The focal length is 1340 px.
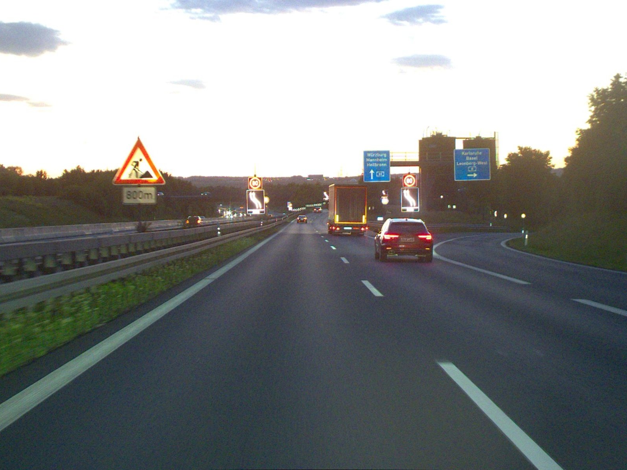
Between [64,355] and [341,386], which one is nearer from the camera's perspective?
[341,386]

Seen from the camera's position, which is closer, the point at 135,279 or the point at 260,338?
the point at 260,338

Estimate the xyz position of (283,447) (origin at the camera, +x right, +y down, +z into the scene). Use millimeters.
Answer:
(-199, 1390, 8830)

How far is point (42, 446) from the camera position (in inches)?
342

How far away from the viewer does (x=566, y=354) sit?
14.8 m

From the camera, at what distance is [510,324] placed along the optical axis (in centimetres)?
1892

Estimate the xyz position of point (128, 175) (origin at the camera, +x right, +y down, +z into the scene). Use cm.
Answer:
(-413, -131, 2998)

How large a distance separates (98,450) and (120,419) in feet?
3.95

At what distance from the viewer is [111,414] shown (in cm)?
1007

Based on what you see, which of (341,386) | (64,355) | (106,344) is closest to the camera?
(341,386)

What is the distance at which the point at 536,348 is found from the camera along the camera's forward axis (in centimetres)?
1577

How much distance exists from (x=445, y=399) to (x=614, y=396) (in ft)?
4.98

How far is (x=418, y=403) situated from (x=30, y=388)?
3362 mm

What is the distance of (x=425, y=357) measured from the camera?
47.1 ft

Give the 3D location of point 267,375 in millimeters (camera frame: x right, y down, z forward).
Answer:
(-431, 1312, 12634)

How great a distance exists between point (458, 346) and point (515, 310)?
638cm

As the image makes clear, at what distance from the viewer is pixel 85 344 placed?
15.5 meters

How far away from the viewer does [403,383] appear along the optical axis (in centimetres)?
1208

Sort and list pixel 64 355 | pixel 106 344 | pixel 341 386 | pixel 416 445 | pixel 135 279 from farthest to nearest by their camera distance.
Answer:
pixel 135 279 > pixel 106 344 > pixel 64 355 > pixel 341 386 > pixel 416 445

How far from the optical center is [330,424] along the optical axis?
977cm

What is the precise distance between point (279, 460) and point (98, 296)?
13429 millimetres

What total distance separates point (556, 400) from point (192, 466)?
4.07m
